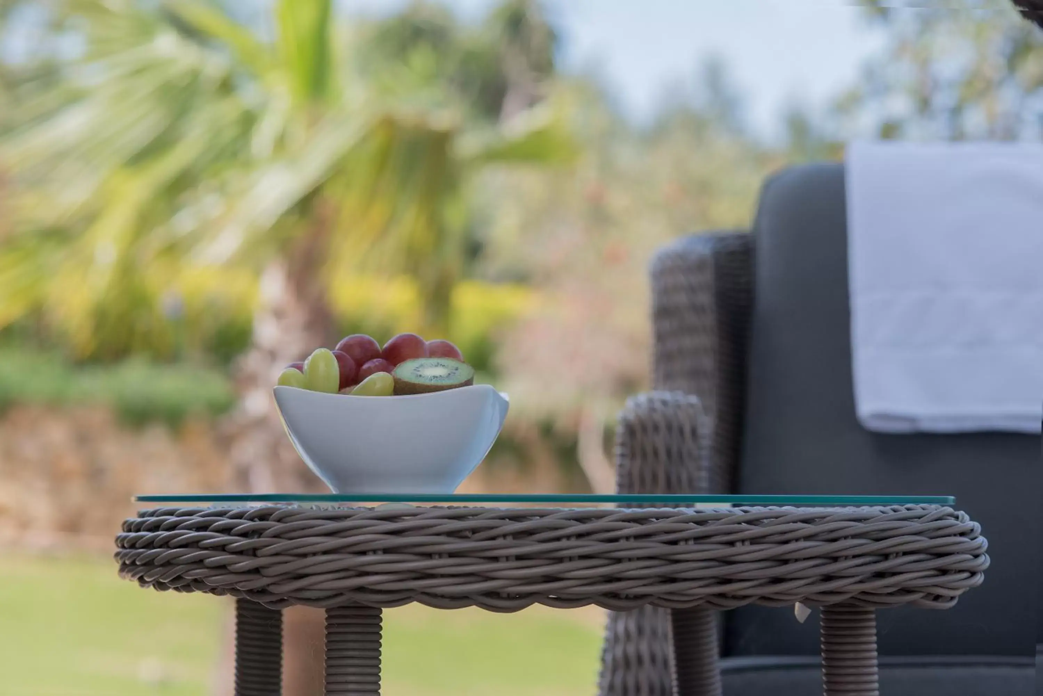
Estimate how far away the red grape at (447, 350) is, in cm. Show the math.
Edges: (426, 347), (461, 352)
True span ~ 2.2 cm
Apparent span = sqrt((461 - 426)**2 + (352 - 347)**2) = 35 px
Focal length ~ 2970 px
Depth = focal length * true span / apparent span = 2970 * 2.2 / 35 = 186.7 cm
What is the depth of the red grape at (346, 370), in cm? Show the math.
Edges: (336, 350), (344, 388)
True span ~ 2.5 cm
Apparent span = sqrt((344 - 336)**2 + (388 - 350)**2) = 39 px
Depth = focal length * true span / apparent span = 2970 * 2.5 / 39 = 190.4 cm
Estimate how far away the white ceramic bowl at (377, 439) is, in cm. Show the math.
Edges: (279, 410), (509, 409)
True span ~ 14.2 cm
Apparent span = sqrt((509 - 279)**2 + (410 - 409)**2) = 230 px
Depth = focal length * true span / apparent span = 2970 * 14.2 / 230 = 183.4 cm
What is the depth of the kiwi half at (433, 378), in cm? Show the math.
Edges: (393, 379), (473, 370)
True span ~ 5.1 cm
Apparent span = sqrt((473 - 393)**2 + (379 - 370)**2) = 81 px
Depth = focal length * true span / apparent span = 2970 * 5.1 / 81 = 187.0 cm
